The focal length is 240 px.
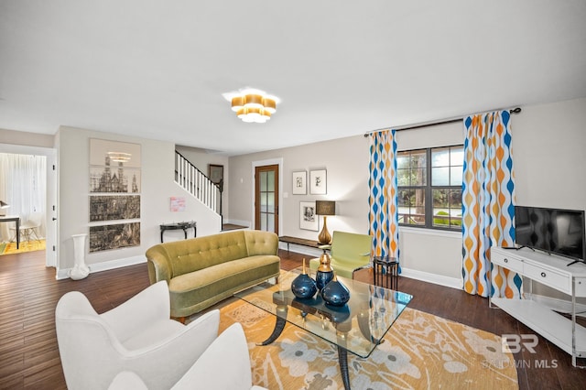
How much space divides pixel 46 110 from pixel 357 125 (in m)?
4.50

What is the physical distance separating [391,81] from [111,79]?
2804 millimetres

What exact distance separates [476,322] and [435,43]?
2.89 meters

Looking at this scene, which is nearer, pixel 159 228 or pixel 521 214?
pixel 521 214

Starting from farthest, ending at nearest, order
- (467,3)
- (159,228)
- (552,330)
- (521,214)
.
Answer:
(159,228) → (521,214) → (552,330) → (467,3)

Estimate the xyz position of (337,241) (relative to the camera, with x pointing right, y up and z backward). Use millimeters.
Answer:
(753, -784, -4137)

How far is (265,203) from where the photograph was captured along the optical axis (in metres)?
6.72

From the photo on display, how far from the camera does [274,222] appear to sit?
647 centimetres

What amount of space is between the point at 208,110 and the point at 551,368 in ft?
14.5

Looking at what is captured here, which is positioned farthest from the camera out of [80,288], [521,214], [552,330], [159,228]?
[159,228]

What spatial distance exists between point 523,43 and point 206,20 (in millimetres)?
2328

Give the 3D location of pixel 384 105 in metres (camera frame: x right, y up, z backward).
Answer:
(1.18, 1.16, -3.16)

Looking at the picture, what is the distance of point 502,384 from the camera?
1849 mm

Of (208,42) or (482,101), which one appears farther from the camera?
(482,101)

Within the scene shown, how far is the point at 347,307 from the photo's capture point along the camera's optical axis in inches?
86.6

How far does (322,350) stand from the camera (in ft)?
7.38

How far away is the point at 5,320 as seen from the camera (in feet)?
9.18

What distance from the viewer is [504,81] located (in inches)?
98.0

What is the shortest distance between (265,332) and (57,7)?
9.88 ft

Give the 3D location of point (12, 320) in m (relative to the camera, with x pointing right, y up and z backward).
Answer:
(-3.21, -1.44, -2.79)

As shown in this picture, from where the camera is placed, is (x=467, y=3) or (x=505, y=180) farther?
(x=505, y=180)

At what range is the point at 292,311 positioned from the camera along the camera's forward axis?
216 cm

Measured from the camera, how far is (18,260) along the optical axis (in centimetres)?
511
